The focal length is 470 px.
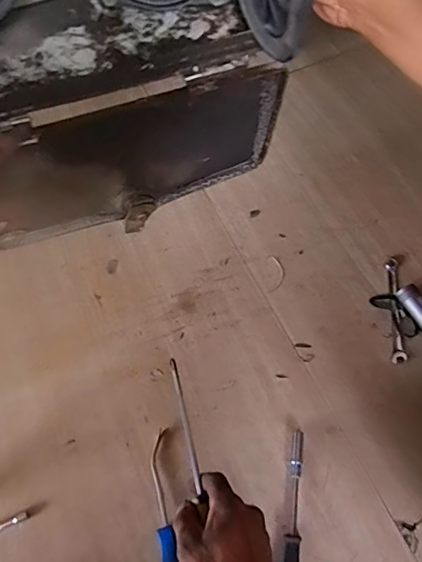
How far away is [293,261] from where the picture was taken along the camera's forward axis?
657 millimetres

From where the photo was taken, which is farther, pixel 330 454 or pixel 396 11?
pixel 330 454

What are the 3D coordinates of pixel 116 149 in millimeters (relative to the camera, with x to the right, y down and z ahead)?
(-64, -89, 314)

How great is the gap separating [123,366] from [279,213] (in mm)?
316

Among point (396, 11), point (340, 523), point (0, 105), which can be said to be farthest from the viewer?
point (340, 523)

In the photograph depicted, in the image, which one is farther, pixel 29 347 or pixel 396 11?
pixel 29 347

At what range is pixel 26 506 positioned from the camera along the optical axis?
0.540 meters

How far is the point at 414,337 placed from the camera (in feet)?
1.919

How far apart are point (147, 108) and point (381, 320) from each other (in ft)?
1.420

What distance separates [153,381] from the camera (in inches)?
23.39

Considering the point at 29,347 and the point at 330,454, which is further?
the point at 29,347

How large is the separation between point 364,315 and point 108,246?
14.66 inches

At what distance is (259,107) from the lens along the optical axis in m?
0.344

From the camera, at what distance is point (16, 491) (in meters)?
0.548

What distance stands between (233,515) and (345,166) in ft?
1.762

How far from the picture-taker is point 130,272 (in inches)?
26.35

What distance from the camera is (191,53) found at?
29.0cm

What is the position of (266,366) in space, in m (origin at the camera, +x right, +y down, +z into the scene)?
(0.071, 0.108, 0.590)

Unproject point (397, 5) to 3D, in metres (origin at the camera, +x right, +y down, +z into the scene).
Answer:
(0.142, -0.210, 0.349)

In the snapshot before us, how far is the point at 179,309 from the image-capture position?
2.106 feet

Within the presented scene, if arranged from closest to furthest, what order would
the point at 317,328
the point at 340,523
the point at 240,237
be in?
the point at 340,523
the point at 317,328
the point at 240,237

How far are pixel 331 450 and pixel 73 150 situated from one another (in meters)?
0.425

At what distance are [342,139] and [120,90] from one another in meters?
0.554
